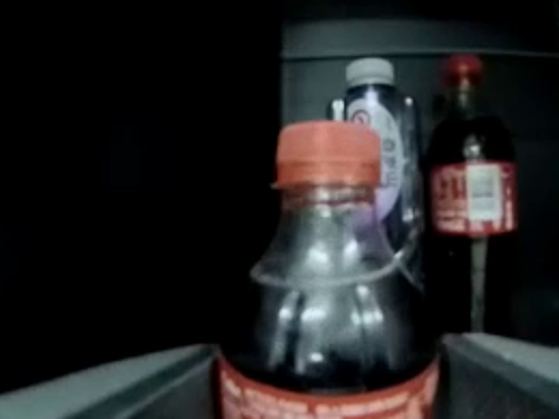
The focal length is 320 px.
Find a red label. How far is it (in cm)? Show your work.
Location: (471, 194)
Edges: (472, 162), (474, 235)
Size in the image = sqrt((474 - 472)**2 + (235 - 162)**2) = 73 px
Real size ~ 5.0 cm
Depth = focal length * real size / size in the image = 320 * 5.0 / 73 = 21.9 cm
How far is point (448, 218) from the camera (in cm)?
21.4
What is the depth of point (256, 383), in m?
0.07
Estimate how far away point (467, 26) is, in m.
0.28
